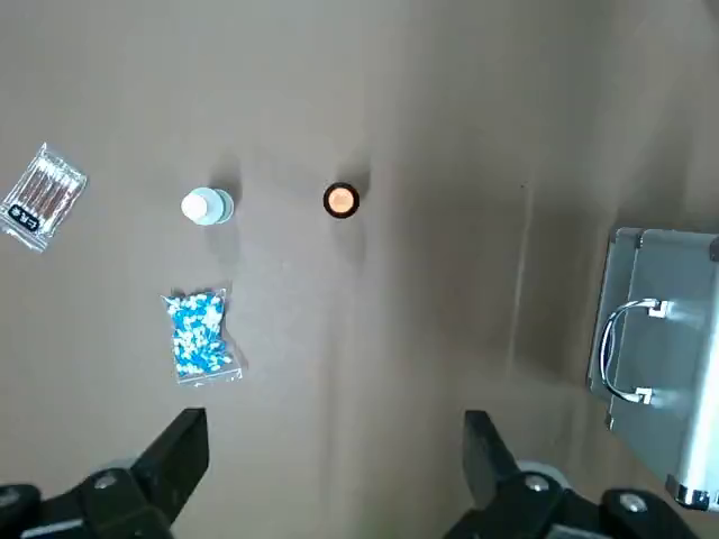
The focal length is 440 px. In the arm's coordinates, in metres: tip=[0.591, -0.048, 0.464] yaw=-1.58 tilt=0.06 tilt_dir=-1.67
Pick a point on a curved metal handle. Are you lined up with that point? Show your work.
Curved metal handle: at (640, 395)
Where the gripper would land: (340, 268)
Error right in the picture ≈ 0.318 m
Error up in the picture ≈ -0.118 m
Picture right, in the arm's axes = (cos(yaw), sin(yaw)) = (cos(-1.58), sin(-1.58)) = (-0.009, -1.000)
Picture up, in the arm's axes = (-sin(yaw), cos(yaw)) = (1.000, -0.009)
Move = error right · picture right + error up · picture up = 0.318 · (-0.009, -1.000) + (-0.118) · (1.000, -0.009) = (-0.121, -0.317) m
Goal = tip + move = (0.591, -0.048) + (-0.121, -0.317) = (0.470, -0.365) m
Length of the move = √((-0.121)² + (-0.317)²) = 0.339 m
Lined up (within 0.02 m)? 0.339 ≥ 0.02, so no
